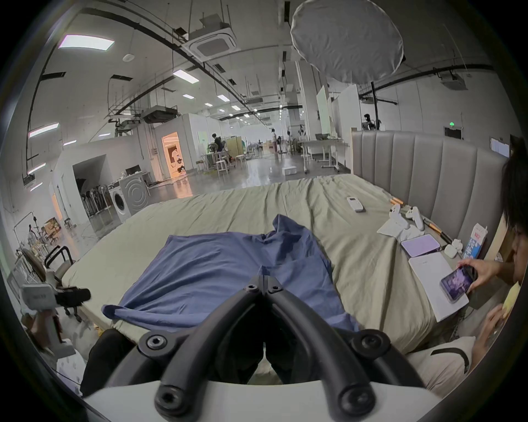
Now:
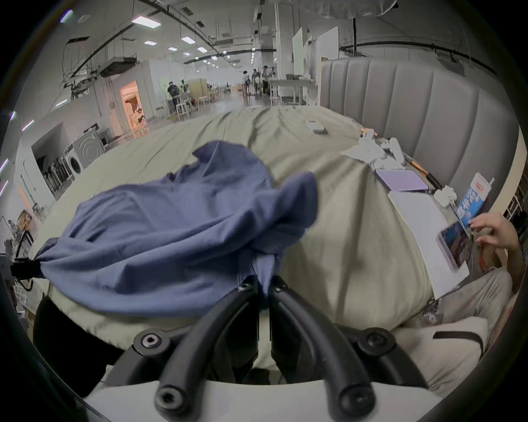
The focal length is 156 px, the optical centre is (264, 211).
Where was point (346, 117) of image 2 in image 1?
[378, 187]
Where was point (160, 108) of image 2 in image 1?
[200, 162]
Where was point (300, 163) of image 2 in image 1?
[351, 245]
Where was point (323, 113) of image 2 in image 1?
[358, 185]
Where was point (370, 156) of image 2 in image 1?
[397, 229]
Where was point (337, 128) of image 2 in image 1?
[371, 203]
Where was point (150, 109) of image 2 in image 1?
[190, 161]
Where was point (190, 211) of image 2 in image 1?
[293, 284]
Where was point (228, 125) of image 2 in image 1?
[285, 202]
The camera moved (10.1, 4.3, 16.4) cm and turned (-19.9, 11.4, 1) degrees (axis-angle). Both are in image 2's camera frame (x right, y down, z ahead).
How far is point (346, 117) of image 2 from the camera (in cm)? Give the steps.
Match in image 1: (378, 187)
Lens distortion: too large to triangulate
Estimated depth ~ 61.7 cm
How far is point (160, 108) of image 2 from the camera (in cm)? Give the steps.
Match in image 1: (200, 162)
Lens distortion: too large to triangulate
Estimated depth ~ 422.5 cm
